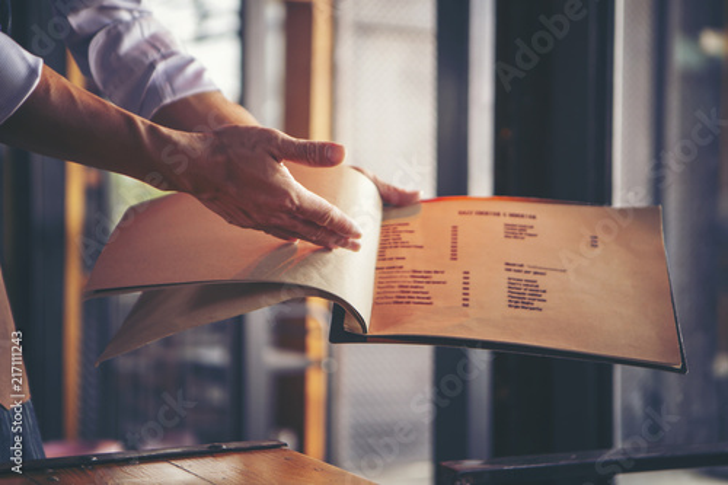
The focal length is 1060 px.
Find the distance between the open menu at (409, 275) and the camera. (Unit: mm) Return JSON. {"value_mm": 1001}
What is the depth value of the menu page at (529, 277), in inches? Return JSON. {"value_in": 38.3}
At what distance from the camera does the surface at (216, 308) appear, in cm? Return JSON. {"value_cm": 93.4}
